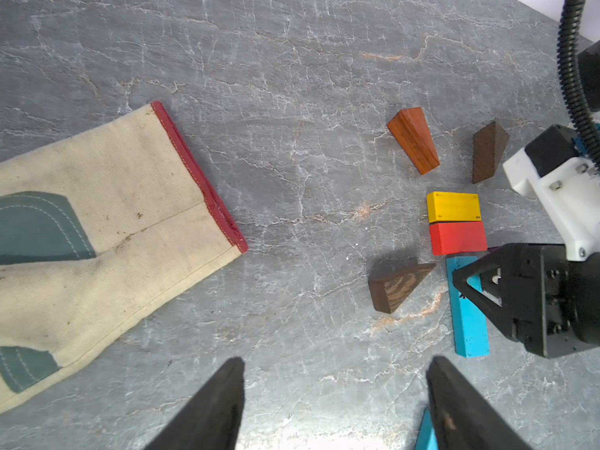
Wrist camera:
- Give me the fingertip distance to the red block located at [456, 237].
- about 226 mm
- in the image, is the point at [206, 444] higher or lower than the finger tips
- lower
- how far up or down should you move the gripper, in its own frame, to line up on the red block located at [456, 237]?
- 52 mm down
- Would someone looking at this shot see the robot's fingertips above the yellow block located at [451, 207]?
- no
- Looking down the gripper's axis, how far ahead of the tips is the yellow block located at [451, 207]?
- about 195 mm
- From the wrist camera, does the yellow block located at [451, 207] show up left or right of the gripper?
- right
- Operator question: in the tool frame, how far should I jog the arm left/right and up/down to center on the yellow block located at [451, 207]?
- 127 mm right, then 29 mm down
